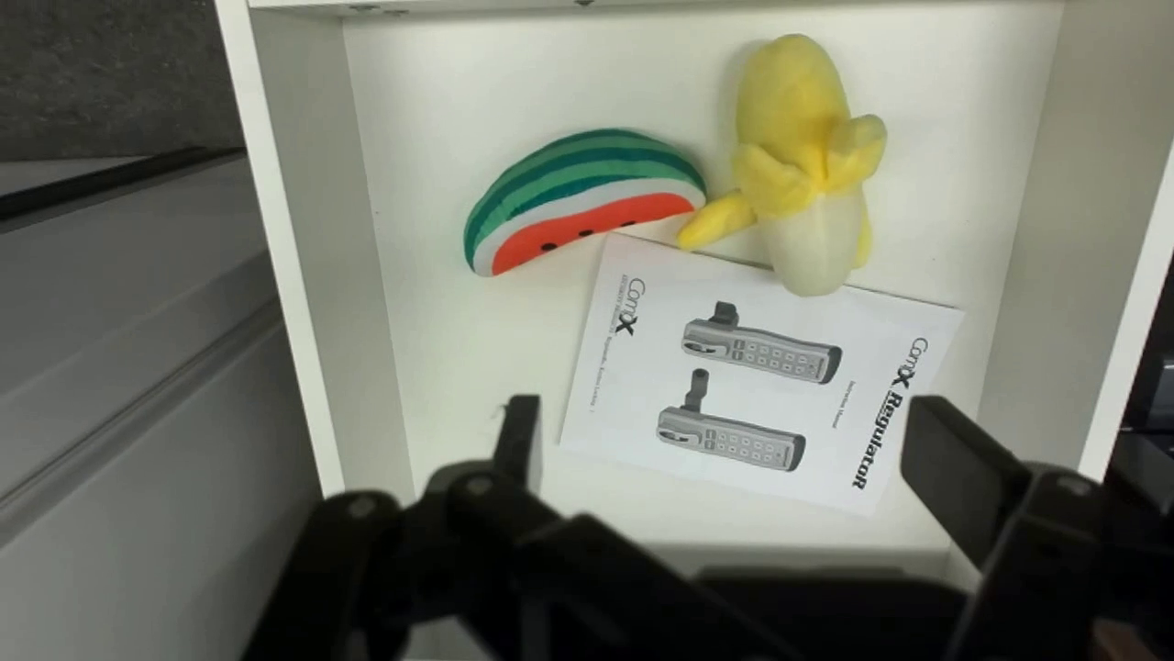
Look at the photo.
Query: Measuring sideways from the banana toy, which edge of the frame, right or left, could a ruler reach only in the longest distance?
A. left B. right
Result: A
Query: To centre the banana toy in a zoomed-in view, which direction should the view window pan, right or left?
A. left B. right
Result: B
